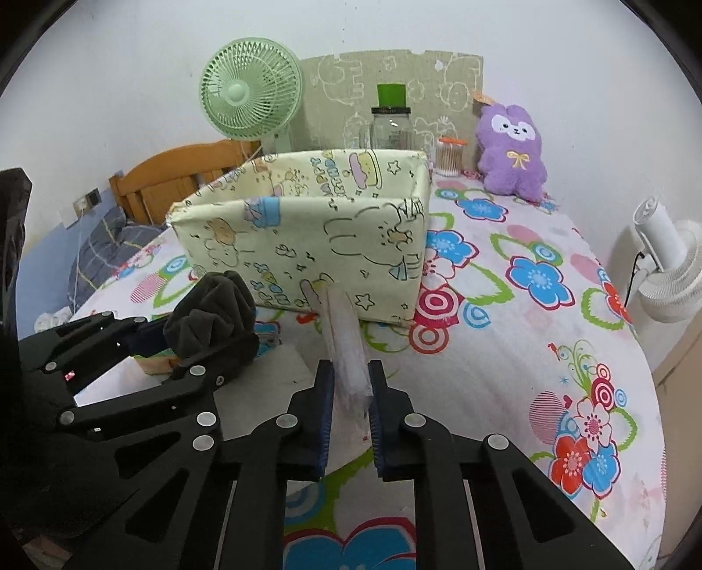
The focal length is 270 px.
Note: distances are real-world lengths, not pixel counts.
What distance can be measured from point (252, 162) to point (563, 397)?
36.7cm

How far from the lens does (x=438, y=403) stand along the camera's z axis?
15.0 cm

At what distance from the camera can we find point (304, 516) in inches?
4.14

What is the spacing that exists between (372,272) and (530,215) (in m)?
0.34

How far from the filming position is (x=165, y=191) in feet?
2.62

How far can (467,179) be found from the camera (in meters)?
0.46

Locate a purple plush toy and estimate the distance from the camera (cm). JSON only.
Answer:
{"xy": [511, 149], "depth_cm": 35.6}

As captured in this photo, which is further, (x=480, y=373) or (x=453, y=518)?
(x=480, y=373)

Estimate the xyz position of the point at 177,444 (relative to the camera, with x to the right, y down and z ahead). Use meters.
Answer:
(-0.051, 0.043, 0.060)

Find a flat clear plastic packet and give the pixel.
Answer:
(345, 342)

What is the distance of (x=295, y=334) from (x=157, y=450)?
144mm

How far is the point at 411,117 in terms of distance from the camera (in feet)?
1.59

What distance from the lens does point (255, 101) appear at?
0.35 metres

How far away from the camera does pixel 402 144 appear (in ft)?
1.35

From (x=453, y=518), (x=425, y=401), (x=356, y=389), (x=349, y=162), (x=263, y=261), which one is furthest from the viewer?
(x=349, y=162)

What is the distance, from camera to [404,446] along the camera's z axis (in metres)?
0.07

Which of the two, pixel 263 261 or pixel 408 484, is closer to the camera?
pixel 408 484

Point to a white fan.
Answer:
[667, 272]

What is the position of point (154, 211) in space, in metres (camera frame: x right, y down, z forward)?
(-0.841, -0.381, 0.897)

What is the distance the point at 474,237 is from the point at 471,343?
163 millimetres
